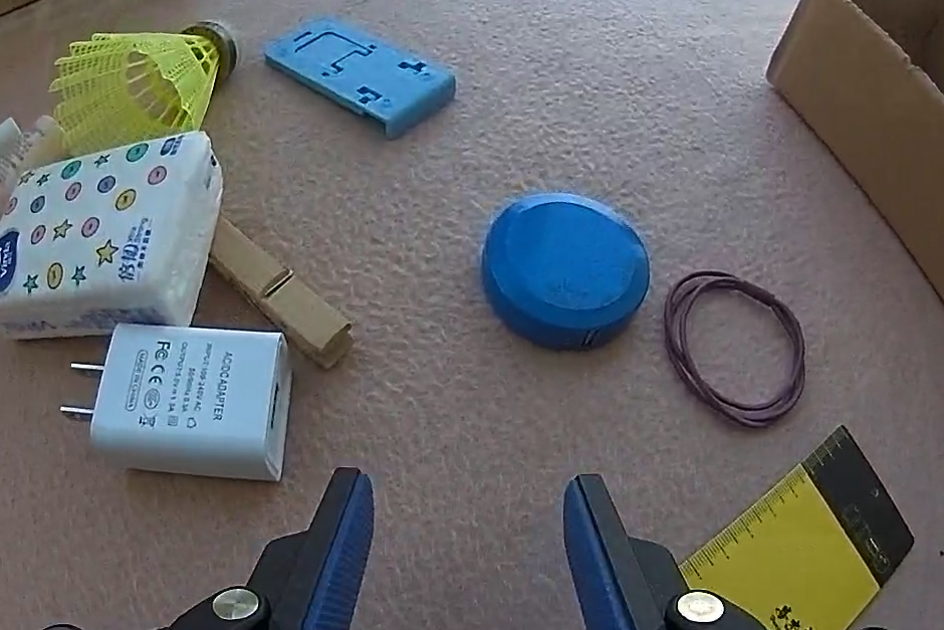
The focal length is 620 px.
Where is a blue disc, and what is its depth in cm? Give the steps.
Location: (563, 272)
Endpoints: (480, 251), (647, 293)
Size in pixels = √((647 - 480)² + (293 - 251)²) = 172 px
True size ≈ 5.0 cm
Depth = focal length × true size / size in pixels = 620 × 5.0 / 172 = 18.0 cm
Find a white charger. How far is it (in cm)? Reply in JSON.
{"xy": [195, 403], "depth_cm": 13.5}
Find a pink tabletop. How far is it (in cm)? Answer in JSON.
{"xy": [466, 162], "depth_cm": 21.0}
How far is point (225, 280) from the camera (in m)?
0.177
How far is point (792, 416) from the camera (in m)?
0.172
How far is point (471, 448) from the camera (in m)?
0.160
